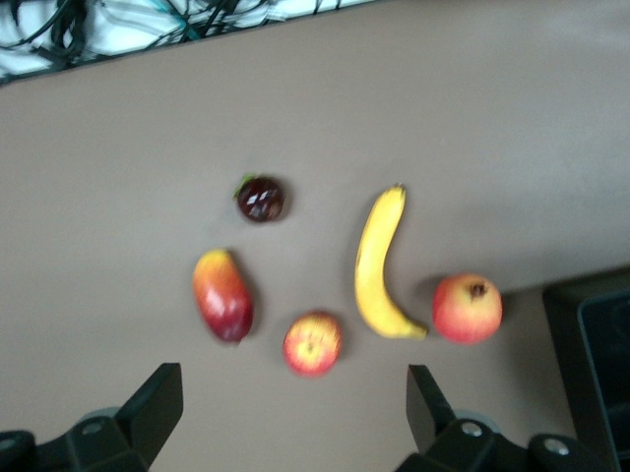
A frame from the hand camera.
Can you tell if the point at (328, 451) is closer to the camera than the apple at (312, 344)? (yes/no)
No.
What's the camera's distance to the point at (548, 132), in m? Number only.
0.454
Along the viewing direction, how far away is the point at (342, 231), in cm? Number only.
49.7
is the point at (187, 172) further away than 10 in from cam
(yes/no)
Yes.
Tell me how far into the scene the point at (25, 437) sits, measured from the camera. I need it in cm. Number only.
9.9
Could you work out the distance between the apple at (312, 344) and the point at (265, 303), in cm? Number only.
10.4
